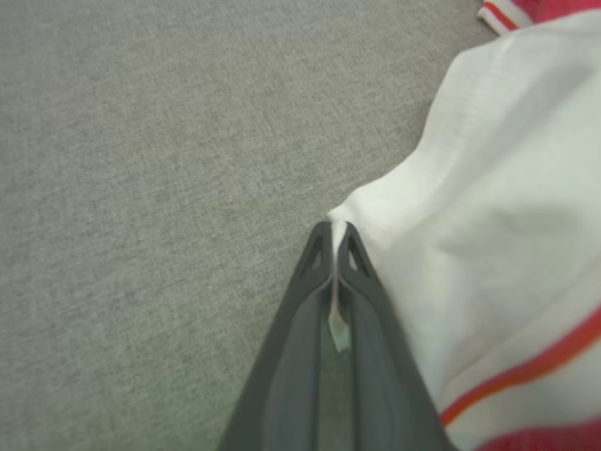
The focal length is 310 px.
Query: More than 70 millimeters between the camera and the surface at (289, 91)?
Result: Yes.
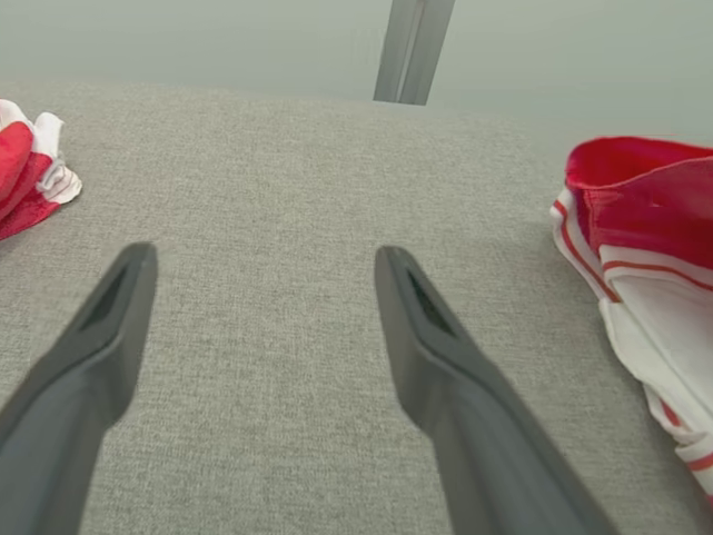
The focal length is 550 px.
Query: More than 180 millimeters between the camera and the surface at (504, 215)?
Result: Yes.
